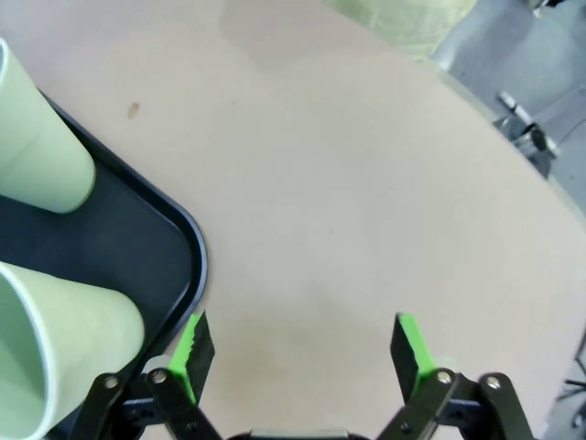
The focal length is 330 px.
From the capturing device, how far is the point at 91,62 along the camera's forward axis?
0.905ft

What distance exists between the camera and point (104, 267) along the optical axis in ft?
0.813

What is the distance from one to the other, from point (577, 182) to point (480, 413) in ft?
6.734

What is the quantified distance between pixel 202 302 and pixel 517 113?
5.932 feet

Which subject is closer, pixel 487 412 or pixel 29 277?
pixel 487 412

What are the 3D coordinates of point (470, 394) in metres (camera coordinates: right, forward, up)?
(0.055, 0.085, -0.051)

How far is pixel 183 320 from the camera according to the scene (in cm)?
24.5

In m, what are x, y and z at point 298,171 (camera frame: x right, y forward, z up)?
(0.003, 0.286, 0.051)

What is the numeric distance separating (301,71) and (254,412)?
1.046ft

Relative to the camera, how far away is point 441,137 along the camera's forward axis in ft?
1.029

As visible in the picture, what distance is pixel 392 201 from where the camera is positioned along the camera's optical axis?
0.963 feet

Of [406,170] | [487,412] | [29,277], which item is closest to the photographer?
[487,412]

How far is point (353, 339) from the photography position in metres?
0.269

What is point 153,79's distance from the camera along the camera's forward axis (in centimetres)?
28.1

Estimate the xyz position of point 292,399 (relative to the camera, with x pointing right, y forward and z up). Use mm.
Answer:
(-2, 255, -142)

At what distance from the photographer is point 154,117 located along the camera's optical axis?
27.6 centimetres

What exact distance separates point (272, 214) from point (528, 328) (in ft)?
1.012

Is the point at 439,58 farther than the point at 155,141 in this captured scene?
Yes

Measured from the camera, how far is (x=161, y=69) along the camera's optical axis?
284 mm

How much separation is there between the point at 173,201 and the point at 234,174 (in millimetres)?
58

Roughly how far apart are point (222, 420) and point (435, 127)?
0.346m

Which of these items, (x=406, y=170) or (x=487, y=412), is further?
(x=406, y=170)

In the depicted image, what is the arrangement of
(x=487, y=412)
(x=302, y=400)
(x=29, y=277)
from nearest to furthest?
(x=487, y=412)
(x=29, y=277)
(x=302, y=400)
